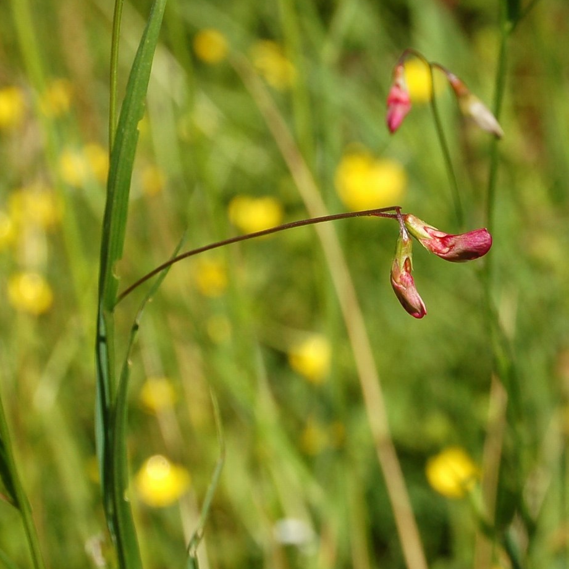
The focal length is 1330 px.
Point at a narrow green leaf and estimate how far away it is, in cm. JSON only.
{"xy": [130, 127], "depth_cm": 21.0}
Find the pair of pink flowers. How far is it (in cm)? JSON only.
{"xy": [458, 88], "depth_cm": 26.9}
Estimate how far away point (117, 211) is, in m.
0.214
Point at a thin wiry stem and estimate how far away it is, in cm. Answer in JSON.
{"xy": [257, 233], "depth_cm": 20.3}
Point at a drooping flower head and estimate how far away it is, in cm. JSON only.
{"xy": [450, 241], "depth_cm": 20.6}
